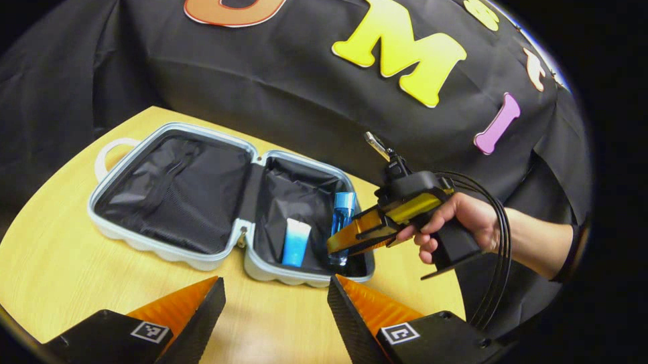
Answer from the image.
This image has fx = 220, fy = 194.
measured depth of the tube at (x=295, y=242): 14 in
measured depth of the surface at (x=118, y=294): 5 in
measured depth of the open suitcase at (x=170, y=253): 8 in
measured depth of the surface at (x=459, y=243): 10 in
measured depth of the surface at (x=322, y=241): 16 in
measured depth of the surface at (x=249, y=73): 18 in
